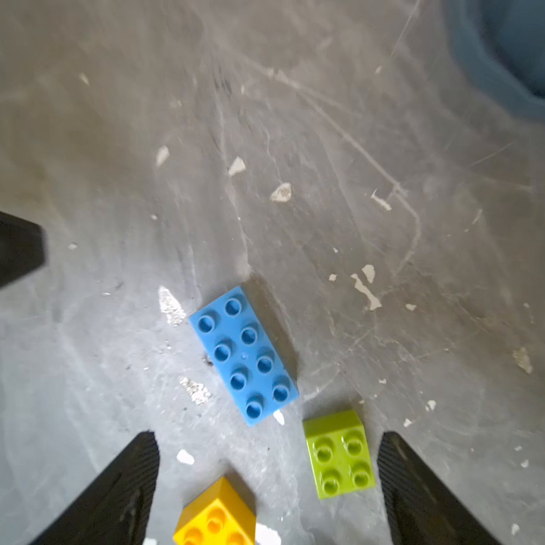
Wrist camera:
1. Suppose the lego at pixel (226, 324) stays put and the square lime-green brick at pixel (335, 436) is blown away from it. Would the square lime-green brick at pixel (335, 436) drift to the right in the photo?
yes
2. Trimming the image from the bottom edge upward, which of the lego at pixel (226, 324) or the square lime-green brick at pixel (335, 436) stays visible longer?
the lego
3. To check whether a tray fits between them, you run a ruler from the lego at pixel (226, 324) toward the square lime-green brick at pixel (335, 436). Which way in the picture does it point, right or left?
right
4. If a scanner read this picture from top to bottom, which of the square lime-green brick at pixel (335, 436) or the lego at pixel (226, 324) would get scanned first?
the lego
